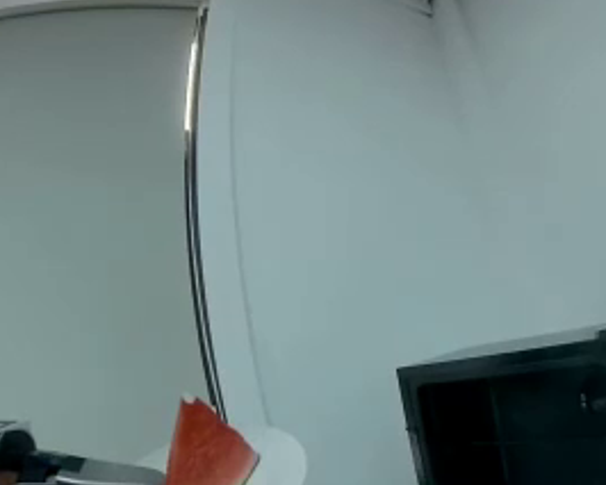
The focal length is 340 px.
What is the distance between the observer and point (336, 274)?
1.005 metres

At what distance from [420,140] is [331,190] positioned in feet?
1.471

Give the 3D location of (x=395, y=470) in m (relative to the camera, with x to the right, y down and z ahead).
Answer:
(0.224, 0.644, 0.818)

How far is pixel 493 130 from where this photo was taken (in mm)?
1211

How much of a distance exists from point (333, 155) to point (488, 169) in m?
0.604

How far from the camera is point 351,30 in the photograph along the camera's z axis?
4.579ft

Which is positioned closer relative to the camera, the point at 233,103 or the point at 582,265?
the point at 582,265

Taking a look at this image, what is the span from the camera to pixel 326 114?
1.203m

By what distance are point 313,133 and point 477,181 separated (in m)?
0.663

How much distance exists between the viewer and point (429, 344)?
98.5 cm

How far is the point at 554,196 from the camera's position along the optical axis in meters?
0.950

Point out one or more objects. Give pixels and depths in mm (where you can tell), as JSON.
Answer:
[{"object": "watermelon", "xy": [203, 463], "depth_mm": 194}, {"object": "fridge", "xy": [527, 422]}]

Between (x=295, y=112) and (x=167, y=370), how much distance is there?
87.3 centimetres

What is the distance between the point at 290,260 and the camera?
3.246ft

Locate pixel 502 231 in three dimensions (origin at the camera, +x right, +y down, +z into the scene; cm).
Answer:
(71.6, -7.0, 113.4)

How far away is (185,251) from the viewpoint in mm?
1140

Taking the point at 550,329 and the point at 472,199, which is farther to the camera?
the point at 472,199
